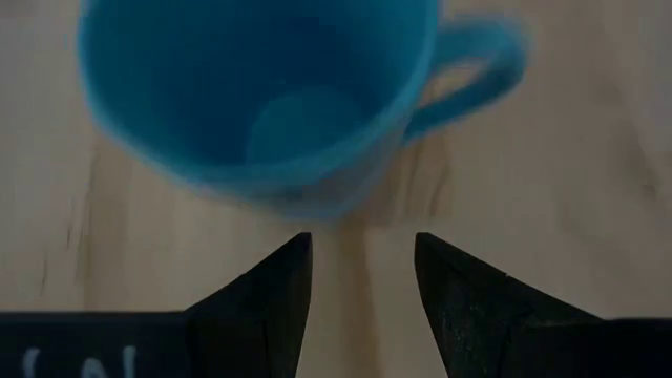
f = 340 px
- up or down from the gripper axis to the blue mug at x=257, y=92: up
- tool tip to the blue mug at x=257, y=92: 8.4 centimeters
